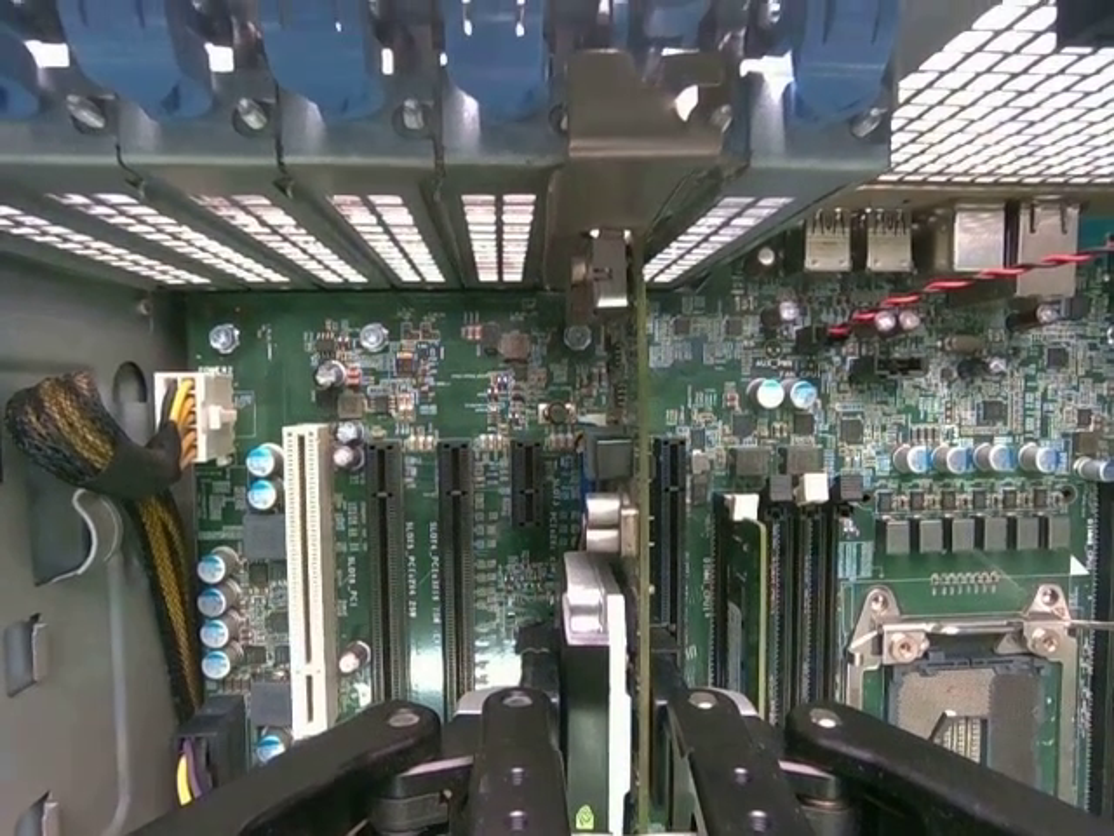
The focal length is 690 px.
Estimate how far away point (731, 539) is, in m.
0.19
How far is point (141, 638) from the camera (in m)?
0.18
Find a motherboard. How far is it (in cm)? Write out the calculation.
Position in the image: (872, 509)
Endpoints: (197, 482), (1096, 532)
Span in pixels = √((1096 − 197)² + (532 − 482)²) = 900 px
Actual span ≈ 27.5 cm
Distance = focal length × actual span / span in pixels = 690 × 27.5 / 900 = 21.1 cm
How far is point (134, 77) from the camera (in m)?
0.08
